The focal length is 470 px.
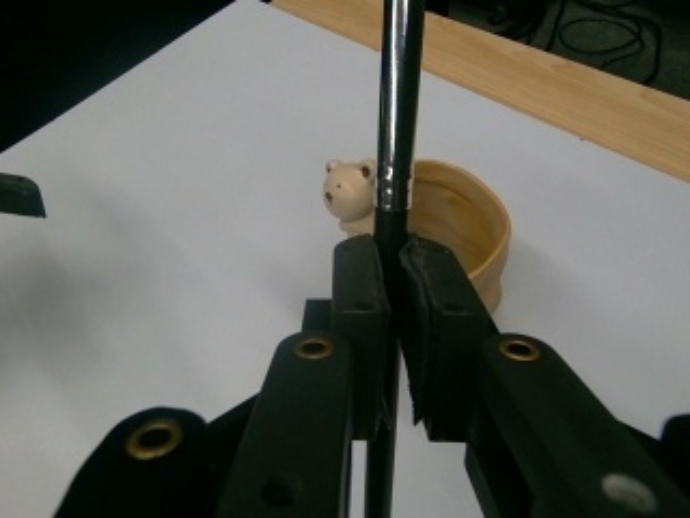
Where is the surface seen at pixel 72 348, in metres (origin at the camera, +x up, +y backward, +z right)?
(-0.058, -0.303, -0.177)

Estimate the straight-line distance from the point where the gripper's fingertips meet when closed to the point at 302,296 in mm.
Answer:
187

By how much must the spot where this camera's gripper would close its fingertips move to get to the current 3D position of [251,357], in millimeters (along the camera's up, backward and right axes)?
(-50, -165, -65)

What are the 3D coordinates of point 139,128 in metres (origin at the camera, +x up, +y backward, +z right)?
(0.118, -0.423, -0.186)

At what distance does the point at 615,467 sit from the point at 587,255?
25.2 centimetres

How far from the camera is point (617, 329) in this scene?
0.247 m

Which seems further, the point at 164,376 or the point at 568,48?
the point at 568,48

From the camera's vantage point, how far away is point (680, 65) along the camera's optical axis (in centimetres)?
131.3

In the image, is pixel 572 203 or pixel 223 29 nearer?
pixel 572 203

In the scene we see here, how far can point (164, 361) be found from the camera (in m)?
0.286

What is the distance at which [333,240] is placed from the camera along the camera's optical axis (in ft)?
1.034

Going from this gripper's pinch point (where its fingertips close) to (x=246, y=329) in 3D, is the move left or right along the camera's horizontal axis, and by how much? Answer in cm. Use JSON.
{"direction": "left", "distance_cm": 7.0}

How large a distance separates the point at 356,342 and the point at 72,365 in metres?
0.283

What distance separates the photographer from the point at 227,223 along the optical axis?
34.0 centimetres

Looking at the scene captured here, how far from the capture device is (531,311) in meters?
0.261

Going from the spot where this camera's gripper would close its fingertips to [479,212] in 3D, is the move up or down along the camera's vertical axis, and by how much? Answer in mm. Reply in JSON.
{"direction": "up", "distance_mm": 32}

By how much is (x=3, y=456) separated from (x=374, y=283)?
0.963 ft

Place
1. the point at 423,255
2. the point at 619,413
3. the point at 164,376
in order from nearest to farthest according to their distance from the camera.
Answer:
the point at 423,255 < the point at 619,413 < the point at 164,376

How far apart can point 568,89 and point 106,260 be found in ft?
1.269

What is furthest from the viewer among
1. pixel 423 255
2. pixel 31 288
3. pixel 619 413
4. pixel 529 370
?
pixel 31 288

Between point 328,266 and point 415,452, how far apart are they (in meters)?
0.125

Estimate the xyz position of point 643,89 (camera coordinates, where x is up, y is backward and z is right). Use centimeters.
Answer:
(13.5, -36.9, 23.8)

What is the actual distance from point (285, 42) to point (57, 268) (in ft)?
0.962

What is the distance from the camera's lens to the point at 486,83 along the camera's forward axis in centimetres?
40.6

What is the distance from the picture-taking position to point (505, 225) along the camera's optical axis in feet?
0.665

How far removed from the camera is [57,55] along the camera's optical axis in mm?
579
